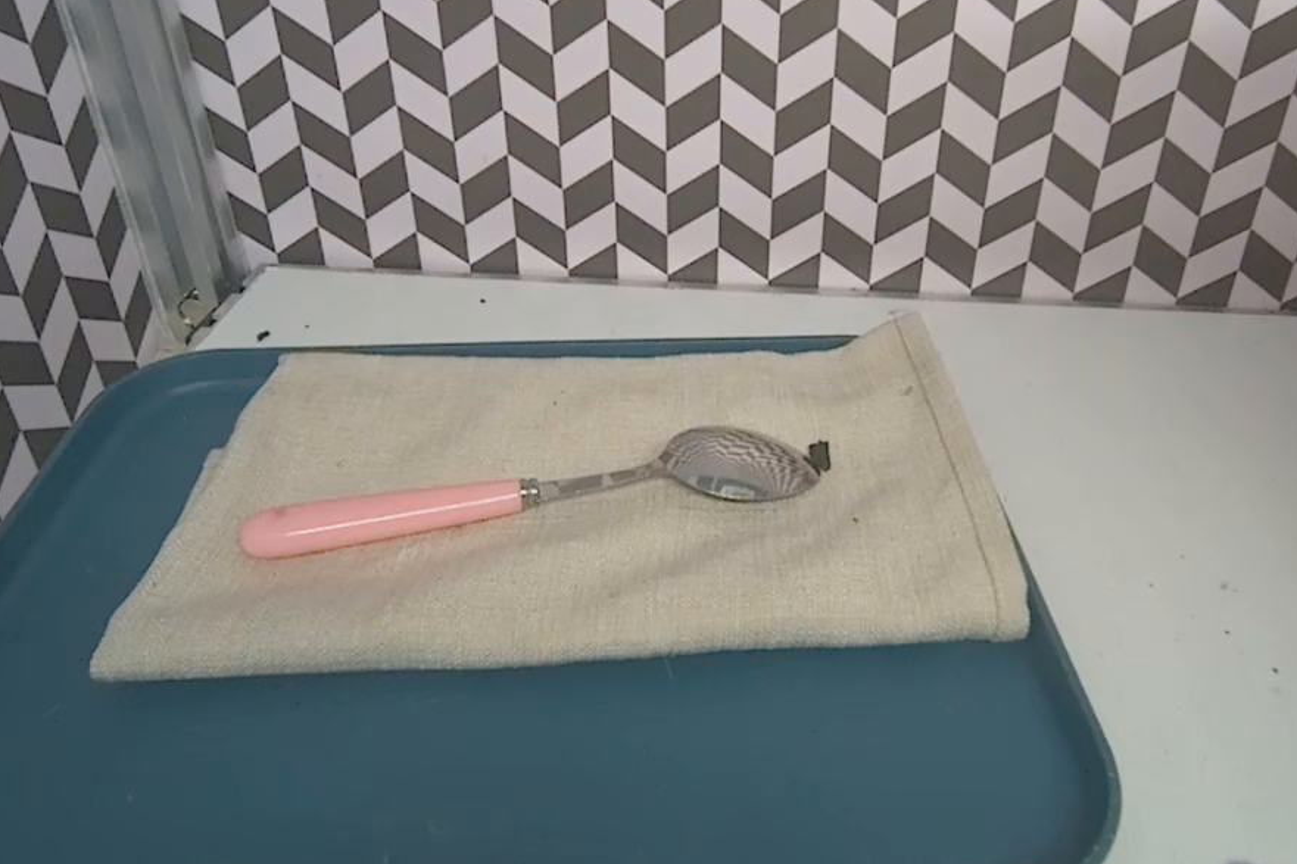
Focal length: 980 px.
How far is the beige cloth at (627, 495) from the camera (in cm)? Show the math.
Actual size ≈ 26.5 cm
Edges: (179, 520), (988, 476)
Apparent size = √((988 - 179)² + (520 - 476)²) = 810 px
Distance from the camera = focal length · actual size / apparent size = 980 · 26.5 / 810 = 32.1 cm
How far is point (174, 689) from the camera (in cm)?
27.6
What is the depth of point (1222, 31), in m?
0.45
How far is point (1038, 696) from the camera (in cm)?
27.4
